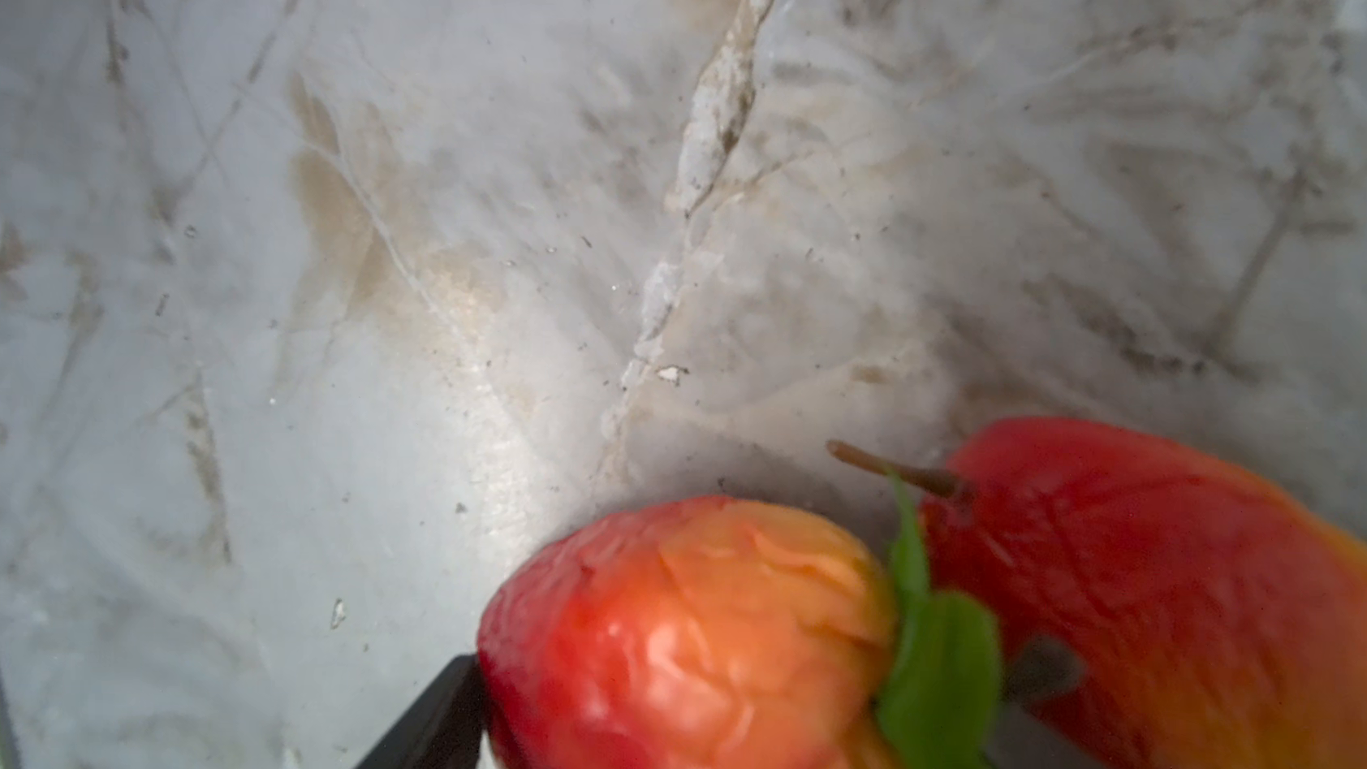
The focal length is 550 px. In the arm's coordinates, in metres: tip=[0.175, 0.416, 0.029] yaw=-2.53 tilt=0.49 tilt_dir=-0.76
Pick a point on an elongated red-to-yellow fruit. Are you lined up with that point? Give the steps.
Elongated red-to-yellow fruit: at (1171, 613)
Spot straight below the gripper: (668, 681)
Offset right in the picture ≈ 0.059 m
Offset up in the picture ≈ 0.025 m
Picture right, in the arm's axes = (cos(yaw), sin(yaw)) = (cos(-2.53), sin(-2.53)) = (-0.819, -0.574)
Picture up, in the arm's axes = (-sin(yaw), cos(yaw)) = (0.574, -0.819)
Move = offset right · picture right + offset up · picture up = 0.059 · (-0.819, -0.574) + 0.025 · (0.574, -0.819) = (-0.034, -0.054) m
New position = tip + move = (0.175, 0.416) + (-0.034, -0.054) = (0.141, 0.362) m
Length of the move = √((-0.034)² + (-0.054)²) = 0.064 m
Lined up (within 0.02 m)? 0.064 ≥ 0.02, so no
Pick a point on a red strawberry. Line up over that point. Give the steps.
Red strawberry: at (691, 680)
Spot straight below the gripper: (668, 681)
Offset right in the picture ≈ 0.006 m
Offset up in the picture ≈ 0.015 m
Picture right, in the arm's axes = (cos(yaw), sin(yaw)) = (cos(-2.53), sin(-2.53)) = (-0.819, -0.574)
Picture up, in the arm's axes = (-sin(yaw), cos(yaw)) = (0.574, -0.819)
Move = offset right · picture right + offset up · picture up = 0.006 · (-0.819, -0.574) + 0.015 · (0.574, -0.819) = (0.004, -0.016) m
New position = tip + move = (0.175, 0.416) + (0.004, -0.016) = (0.179, 0.400) m
Length of the move = √(0.004² + (-0.016)²) = 0.016 m
Lined up already (within 0.02 m)? 0.016 < 0.02, so yes
